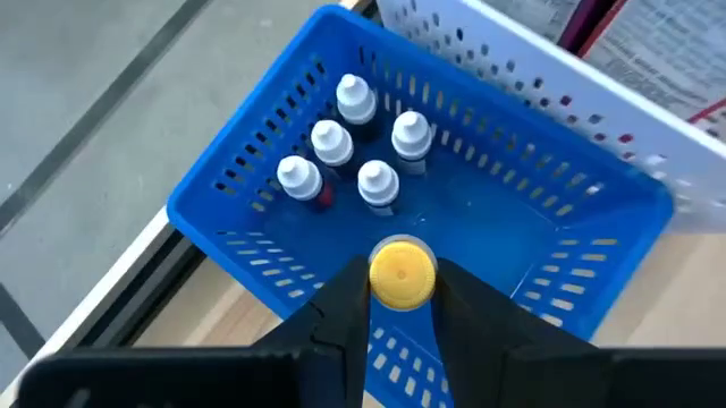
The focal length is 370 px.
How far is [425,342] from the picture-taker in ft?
0.563

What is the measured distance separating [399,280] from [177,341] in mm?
159

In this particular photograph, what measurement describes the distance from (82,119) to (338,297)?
5.227ft

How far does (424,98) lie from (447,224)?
0.062 m

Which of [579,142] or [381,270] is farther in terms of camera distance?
[579,142]

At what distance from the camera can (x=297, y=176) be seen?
15.3cm

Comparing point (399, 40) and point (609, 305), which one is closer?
point (609, 305)

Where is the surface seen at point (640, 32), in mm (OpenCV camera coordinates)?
(76, -48, 100)

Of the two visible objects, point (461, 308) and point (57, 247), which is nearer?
point (461, 308)

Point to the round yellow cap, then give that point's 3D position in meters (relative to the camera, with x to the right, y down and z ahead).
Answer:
(404, 272), at (0.009, 0.016, 0.090)

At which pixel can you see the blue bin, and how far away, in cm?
(512,210), 17.7 cm

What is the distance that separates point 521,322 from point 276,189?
0.141 m

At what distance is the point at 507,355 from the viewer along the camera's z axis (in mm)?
58

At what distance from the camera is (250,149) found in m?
0.160

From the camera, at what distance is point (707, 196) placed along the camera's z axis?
112 mm

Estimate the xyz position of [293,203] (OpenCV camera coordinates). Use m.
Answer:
(-0.038, -0.002, 0.192)

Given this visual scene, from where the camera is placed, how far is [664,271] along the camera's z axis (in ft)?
0.540

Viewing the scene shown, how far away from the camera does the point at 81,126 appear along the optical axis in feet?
4.178

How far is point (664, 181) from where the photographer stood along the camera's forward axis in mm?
120
